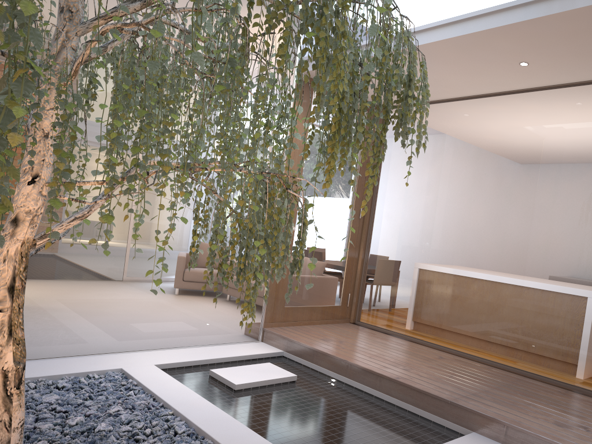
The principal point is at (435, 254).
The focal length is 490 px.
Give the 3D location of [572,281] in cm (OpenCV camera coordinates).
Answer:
(112, 22, 391)

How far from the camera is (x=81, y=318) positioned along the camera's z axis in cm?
356

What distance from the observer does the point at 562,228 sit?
3.99m

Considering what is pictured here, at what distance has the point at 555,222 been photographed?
4.04m

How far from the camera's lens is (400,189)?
17.2 feet

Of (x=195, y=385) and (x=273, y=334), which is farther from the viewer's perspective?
(x=273, y=334)

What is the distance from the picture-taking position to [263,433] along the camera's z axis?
9.10 feet

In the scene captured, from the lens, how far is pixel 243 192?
2.18m

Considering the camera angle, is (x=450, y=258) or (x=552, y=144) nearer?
(x=552, y=144)

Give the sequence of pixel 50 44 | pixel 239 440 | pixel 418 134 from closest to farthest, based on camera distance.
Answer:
pixel 50 44 → pixel 418 134 → pixel 239 440

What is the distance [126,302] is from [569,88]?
3.91 metres

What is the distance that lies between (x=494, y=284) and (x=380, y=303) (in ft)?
4.82

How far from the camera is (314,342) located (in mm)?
4343

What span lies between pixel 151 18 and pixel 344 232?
4004 mm

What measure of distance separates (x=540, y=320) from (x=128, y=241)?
10.9 ft

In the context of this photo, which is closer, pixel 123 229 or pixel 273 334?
pixel 123 229

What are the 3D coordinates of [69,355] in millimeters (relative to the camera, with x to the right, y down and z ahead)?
(-2625, 733, 3532)

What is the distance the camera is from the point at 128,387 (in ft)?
10.4

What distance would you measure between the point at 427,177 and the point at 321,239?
1271 mm

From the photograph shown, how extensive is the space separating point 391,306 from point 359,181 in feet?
4.70

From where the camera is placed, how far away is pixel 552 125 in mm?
4116

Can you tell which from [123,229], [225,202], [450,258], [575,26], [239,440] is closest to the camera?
[225,202]

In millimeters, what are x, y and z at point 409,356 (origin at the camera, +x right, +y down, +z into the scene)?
(-187, 890, 4263)
